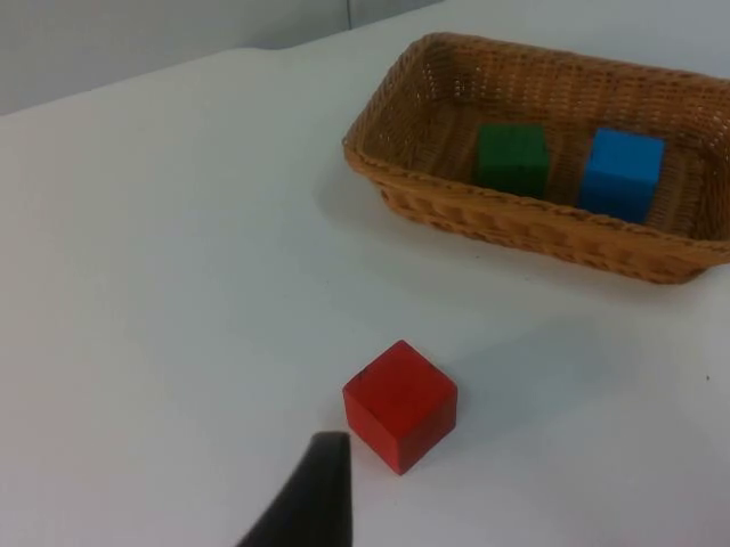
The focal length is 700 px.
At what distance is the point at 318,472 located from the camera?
0.098 meters

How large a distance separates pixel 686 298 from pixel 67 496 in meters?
0.429

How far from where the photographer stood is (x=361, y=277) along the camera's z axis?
528 millimetres

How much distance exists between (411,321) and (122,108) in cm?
38.5

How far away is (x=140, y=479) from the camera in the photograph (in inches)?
16.99

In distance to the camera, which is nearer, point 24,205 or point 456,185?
point 456,185

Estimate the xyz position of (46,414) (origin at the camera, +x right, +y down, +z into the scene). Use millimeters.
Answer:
(-213, 84, 465)

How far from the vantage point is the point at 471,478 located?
419mm

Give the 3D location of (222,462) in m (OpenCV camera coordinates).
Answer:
(-0.091, 0.109, 0.435)

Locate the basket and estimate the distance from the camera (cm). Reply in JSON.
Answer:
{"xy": [513, 222], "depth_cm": 49.9}

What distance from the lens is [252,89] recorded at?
69.6cm

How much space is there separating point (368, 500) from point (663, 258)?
0.252m

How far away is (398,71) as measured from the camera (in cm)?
58.2

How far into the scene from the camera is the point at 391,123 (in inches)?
22.32

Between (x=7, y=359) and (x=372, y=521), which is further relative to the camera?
(x=7, y=359)

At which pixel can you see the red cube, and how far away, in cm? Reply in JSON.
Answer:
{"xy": [400, 405], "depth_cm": 39.8}

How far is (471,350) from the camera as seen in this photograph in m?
0.479

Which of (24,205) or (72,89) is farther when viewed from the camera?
(72,89)

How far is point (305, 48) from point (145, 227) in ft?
0.931
